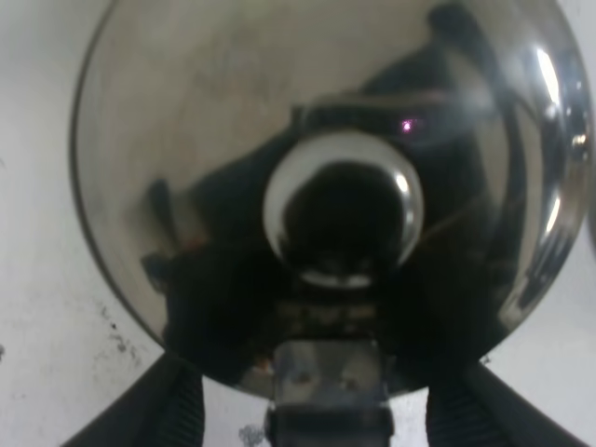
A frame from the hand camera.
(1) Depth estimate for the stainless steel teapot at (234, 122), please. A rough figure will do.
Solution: 7cm
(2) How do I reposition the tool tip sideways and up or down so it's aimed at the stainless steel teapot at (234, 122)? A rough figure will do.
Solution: left 1cm / up 6cm
